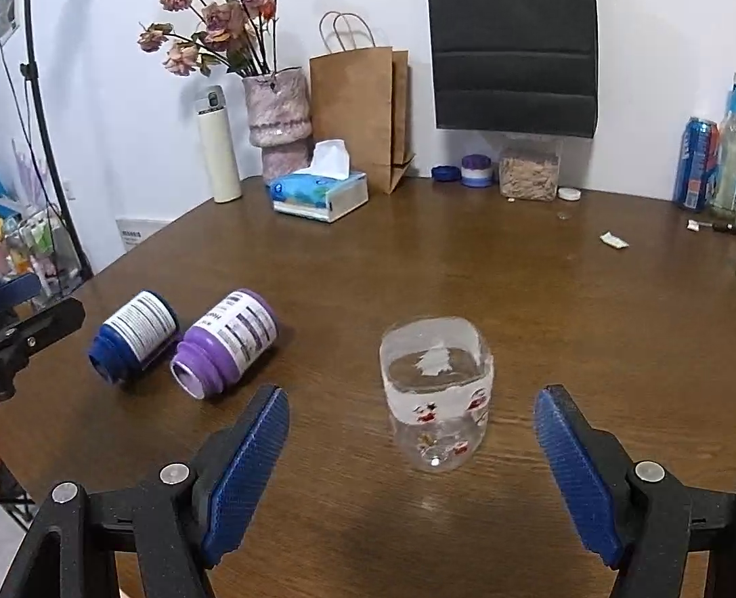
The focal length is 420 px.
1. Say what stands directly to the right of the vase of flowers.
A brown paper bag with handles stands to the right of the vase.
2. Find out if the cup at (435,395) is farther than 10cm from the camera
Yes
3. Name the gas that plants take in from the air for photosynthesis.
Carbon dioxide
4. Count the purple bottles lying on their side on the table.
One
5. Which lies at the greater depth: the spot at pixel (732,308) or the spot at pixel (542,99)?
The spot at pixel (542,99)
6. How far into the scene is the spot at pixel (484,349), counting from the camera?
23.8cm
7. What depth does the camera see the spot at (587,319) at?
37.7cm
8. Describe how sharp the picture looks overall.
The picture is slightly soft, but the main objects are still easy to make out.
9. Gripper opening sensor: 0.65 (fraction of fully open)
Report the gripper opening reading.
0.65 of fully open
